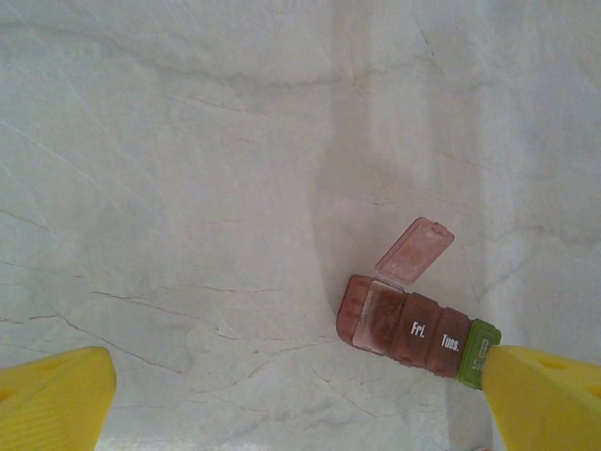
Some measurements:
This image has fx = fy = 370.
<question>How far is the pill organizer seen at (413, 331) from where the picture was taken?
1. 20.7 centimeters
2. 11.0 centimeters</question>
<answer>1. 20.7 centimeters</answer>
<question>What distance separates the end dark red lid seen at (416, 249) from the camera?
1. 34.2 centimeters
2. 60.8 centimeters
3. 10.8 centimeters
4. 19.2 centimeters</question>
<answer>4. 19.2 centimeters</answer>
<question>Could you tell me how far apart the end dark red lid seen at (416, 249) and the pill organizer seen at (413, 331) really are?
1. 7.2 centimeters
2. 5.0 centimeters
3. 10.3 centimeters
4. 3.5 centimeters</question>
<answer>2. 5.0 centimeters</answer>
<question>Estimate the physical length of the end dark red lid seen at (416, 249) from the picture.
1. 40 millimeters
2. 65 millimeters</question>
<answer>1. 40 millimeters</answer>
